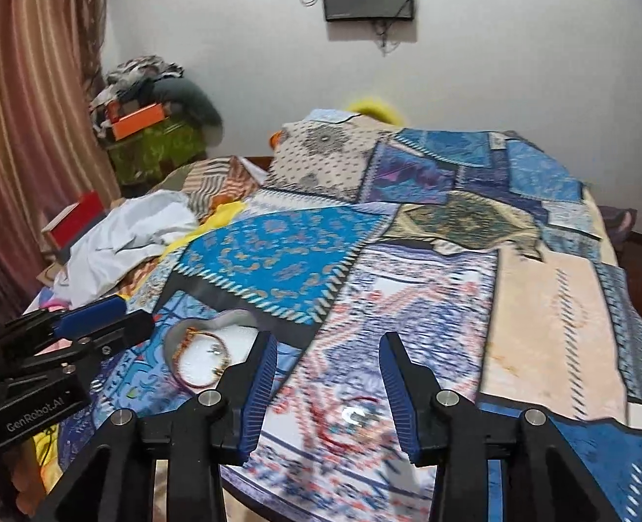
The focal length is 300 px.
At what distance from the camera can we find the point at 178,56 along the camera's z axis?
1.356 m

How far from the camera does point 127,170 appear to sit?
141.6 cm

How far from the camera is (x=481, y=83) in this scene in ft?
3.486

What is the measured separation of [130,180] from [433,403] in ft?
6.122

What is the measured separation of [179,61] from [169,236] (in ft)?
4.540

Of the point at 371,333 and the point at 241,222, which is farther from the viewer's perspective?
the point at 241,222

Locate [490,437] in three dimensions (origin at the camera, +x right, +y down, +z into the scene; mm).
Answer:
(44, 46, 60)

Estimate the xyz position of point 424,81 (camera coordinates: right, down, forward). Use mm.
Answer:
(473, -830, 1158)

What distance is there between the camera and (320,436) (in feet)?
0.577

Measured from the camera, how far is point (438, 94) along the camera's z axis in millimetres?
1179

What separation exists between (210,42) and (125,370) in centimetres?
170.9

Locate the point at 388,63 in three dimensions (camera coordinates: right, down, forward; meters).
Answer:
(0.309, -0.908, 1.156)

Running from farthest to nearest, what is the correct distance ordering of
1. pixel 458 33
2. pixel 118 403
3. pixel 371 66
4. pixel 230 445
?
pixel 371 66
pixel 458 33
pixel 118 403
pixel 230 445

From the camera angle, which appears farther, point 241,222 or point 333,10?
point 333,10

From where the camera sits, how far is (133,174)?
4.669 feet

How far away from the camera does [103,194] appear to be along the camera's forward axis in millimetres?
1436

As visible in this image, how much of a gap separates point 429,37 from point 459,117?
0.410 meters

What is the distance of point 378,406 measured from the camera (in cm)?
19.0

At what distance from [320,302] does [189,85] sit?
5.116ft

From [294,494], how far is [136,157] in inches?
66.37

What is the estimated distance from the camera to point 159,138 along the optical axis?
4.301 ft

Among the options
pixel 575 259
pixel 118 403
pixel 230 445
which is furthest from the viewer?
pixel 575 259
